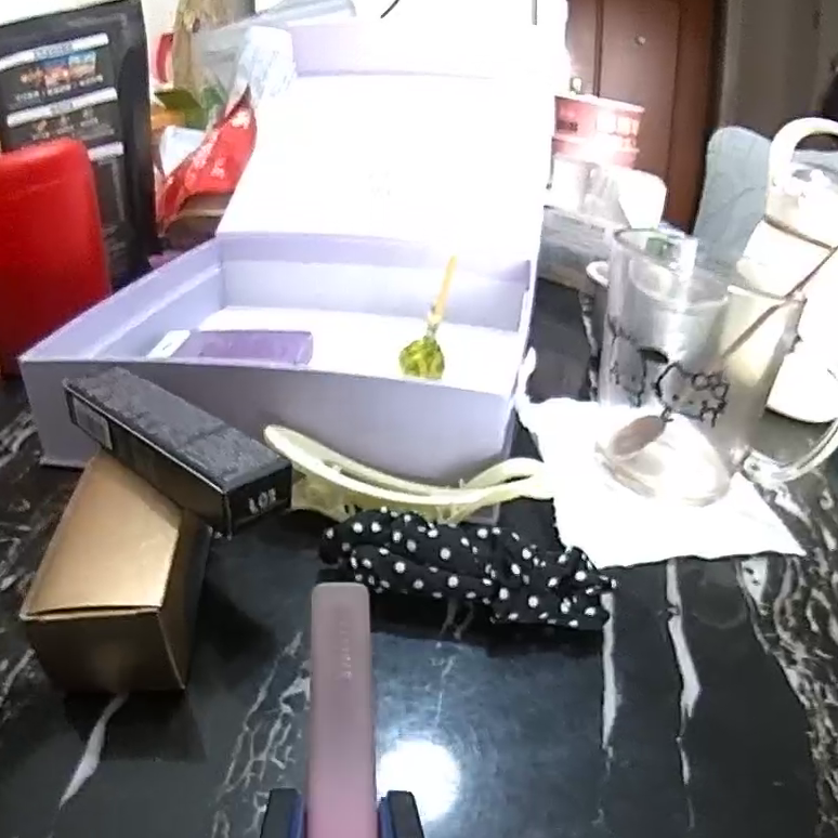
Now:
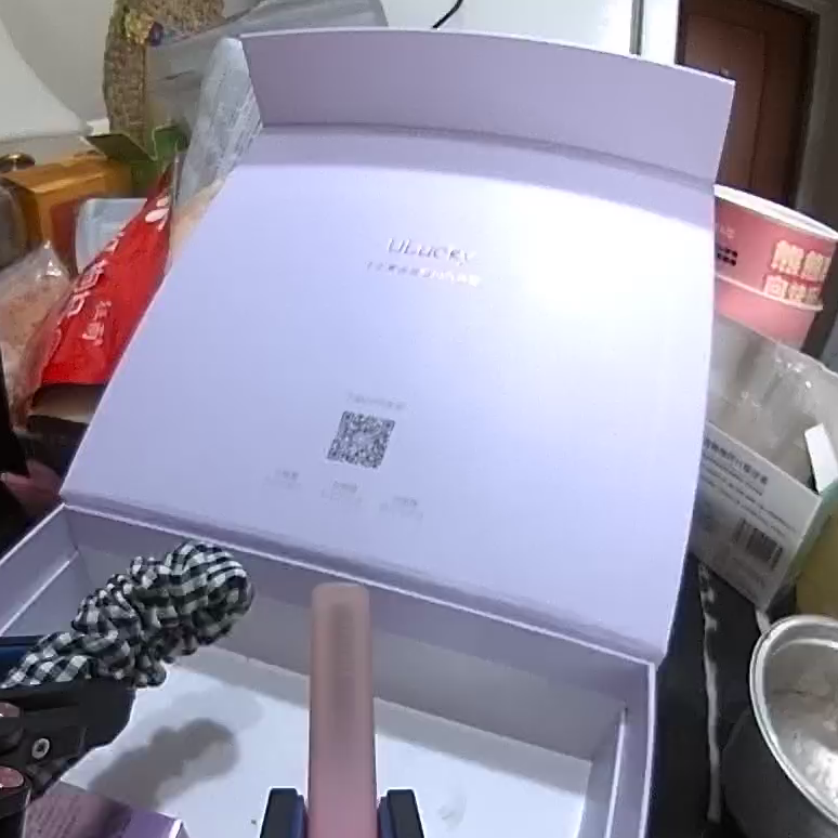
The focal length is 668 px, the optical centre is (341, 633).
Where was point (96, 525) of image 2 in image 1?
[240, 247]
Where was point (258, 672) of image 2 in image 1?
[330, 313]
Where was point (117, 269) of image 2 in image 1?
[222, 145]
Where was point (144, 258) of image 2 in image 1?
[241, 136]
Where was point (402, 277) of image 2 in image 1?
[388, 135]
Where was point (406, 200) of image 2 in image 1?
[386, 105]
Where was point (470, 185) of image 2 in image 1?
[418, 96]
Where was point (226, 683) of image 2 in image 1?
[314, 316]
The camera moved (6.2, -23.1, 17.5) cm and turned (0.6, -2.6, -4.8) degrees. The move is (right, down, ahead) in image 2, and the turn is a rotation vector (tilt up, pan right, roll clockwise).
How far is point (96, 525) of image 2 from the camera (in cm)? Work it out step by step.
Match in image 1: (240, 247)
Lens distortion: too large to triangulate
Estimated depth: about 23.7 cm
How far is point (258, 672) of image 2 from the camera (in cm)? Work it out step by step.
Match in image 1: (330, 313)
Lens distortion: too large to triangulate
Estimated depth: about 25.1 cm
